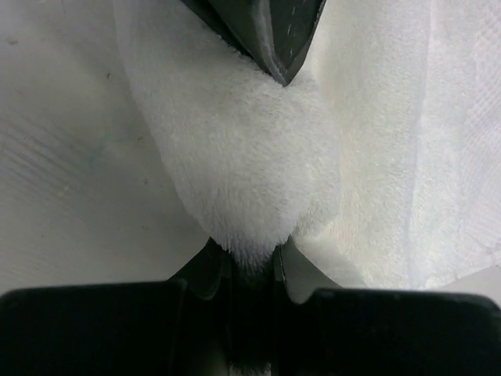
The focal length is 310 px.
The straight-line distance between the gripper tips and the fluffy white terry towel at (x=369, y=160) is 6.9 cm.
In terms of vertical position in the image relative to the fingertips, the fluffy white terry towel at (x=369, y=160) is further up.
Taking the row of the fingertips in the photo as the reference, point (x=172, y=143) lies above it.
